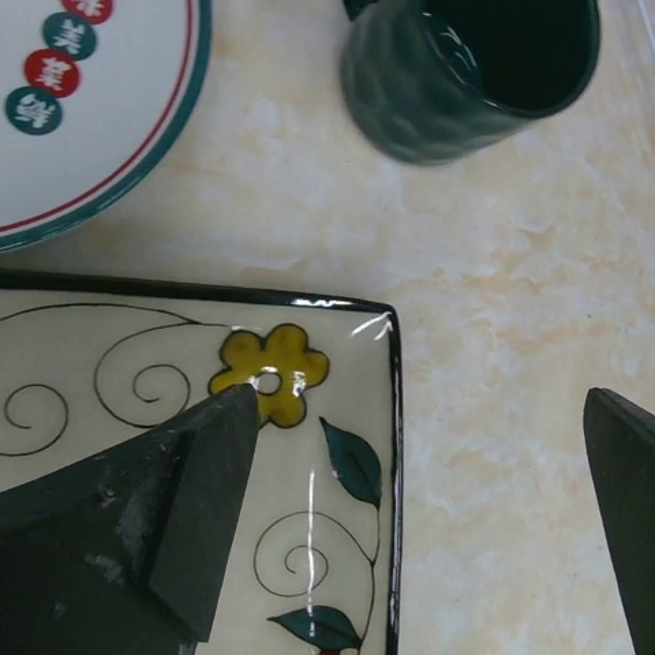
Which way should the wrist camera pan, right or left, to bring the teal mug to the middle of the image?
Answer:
right
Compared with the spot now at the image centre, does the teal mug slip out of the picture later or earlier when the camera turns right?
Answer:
later
